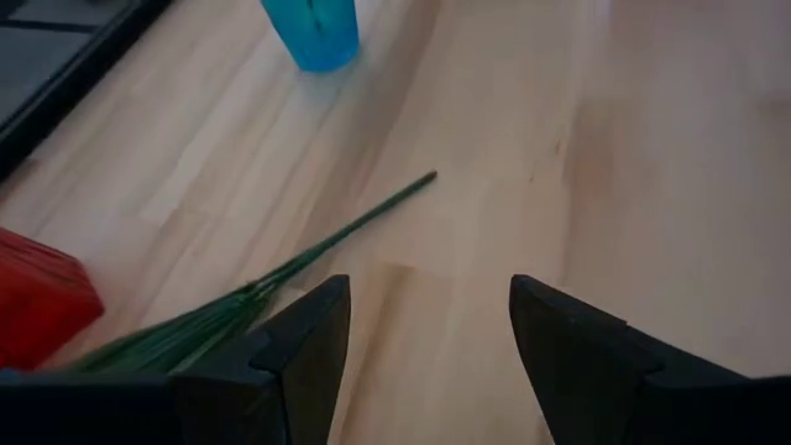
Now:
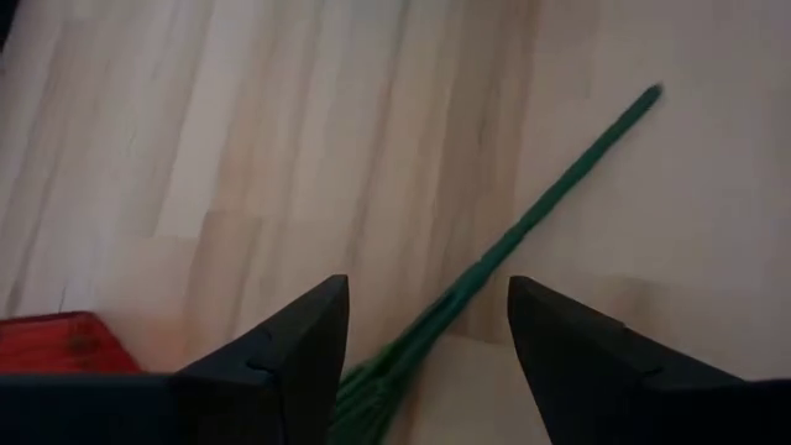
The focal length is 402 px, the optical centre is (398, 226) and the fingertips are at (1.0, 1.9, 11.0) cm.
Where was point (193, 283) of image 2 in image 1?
[151, 250]
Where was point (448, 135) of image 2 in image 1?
[325, 183]
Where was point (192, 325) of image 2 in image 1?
[141, 275]
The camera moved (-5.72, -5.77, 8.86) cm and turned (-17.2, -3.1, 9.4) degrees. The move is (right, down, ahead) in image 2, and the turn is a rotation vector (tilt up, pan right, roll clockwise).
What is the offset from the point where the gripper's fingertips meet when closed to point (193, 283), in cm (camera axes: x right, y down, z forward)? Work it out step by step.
Same point in image 1: (151, 250)
Lens distortion: small
With the camera's turn undone = (151, 250) rotated by (17.2, 3.1, -9.4) degrees = (174, 167)
Parallax in y = 167 − 283 = -116 px
Pixels from centre = 167 − 226 = -59 px
Depth = (focal length × move down − pixels from centre × move ahead) / parallax = (402 × (-5.77) − (-59) × 8.86) / (-116) = (-2319.54 − (-522.74)) / (-116) = -1796.8 / (-116) = 15.5 cm
Right of the camera = (x − centre x) × depth / focal length = (193 − 398) × 15.5 / 402 = -7.9 cm
Down from the camera = (y − centre y) × depth / focal length = (283 − 226) × 15.5 / 402 = 2.2 cm
From the fingertips = (right, down, depth) − fingertips = (-7.9, 2.2, 15.5) − (1.0, 1.9, 11.0) = (-8.9, 0.3, 4.5) cm
Is that point where the fingertips would close? no
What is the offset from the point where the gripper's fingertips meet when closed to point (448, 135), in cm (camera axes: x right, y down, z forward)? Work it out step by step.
Same point in image 1: (325, 183)
Lens distortion: small
With the camera's turn undone = (325, 183) rotated by (17.2, 3.1, -9.4) degrees = (326, 67)
Parallax in x = 326 − 448 = -122 px
Pixels from centre = 326 − 398 = -72 px
Depth = (focal length × move right − pixels from centre × move ahead) / parallax = (402 × (-5.72) − (-72) × 8.86) / (-122) = (-2299.44 − (-637.92)) / (-122) = -1661.52 / (-122) = 13.6 cm
Right of the camera = (x − centre x) × depth / focal length = (448 − 398) × 13.6 / 402 = 1.7 cm
Down from the camera = (y − centre y) × depth / focal length = (135 − 226) × 13.6 / 402 = -3.1 cm
From the fingertips = (right, down, depth) − fingertips = (1.7, -3.1, 13.6) − (1.0, 1.9, 11.0) = (0.7, -5.0, 2.6) cm
Is that point where the fingertips would close? no
